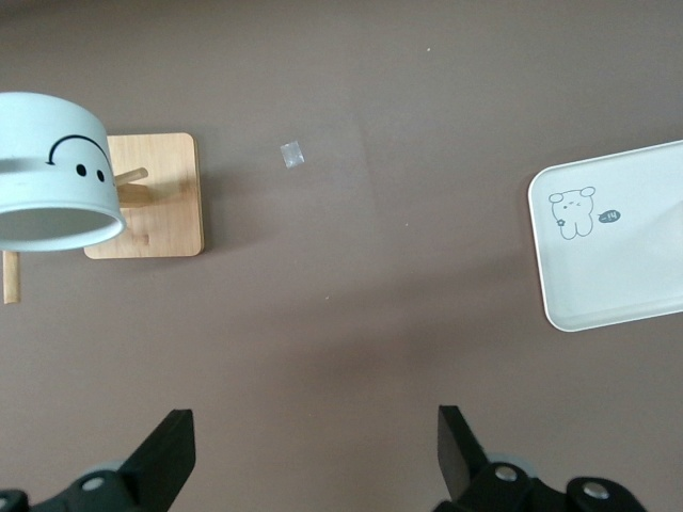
Q: For alignment with the small pale scrap at [292, 155], how should the TCP move sideways and vertically in the tool frame? (in meters)
A: 0.058 m to the left; 0.166 m up.
Q: gripper pushed 0.8 m where it points... still short of the small pale scrap at [292, 155]?
A: No.
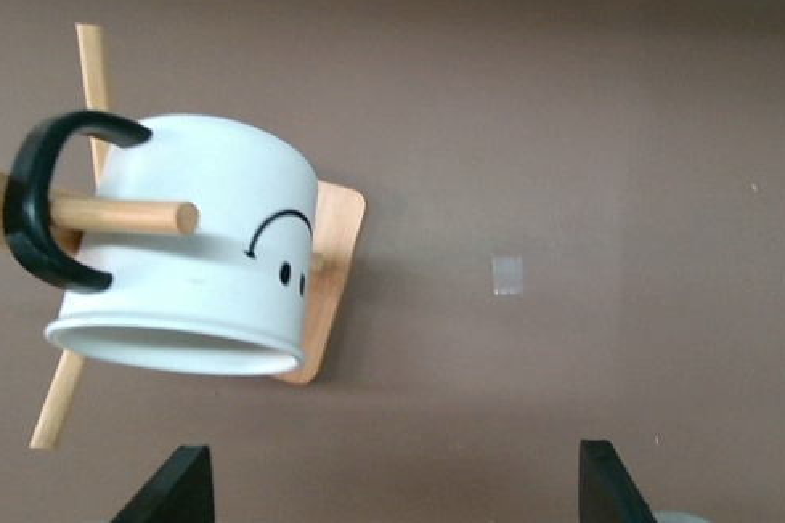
Q: For alignment with the cup at [206, 302], how should the TCP move sideways and vertically in the tool frame? (in meters)
A: 0.069 m to the left; 0.031 m up.
Q: gripper pushed 0.092 m where it points... still short of the cup at [206, 302]?
A: No.
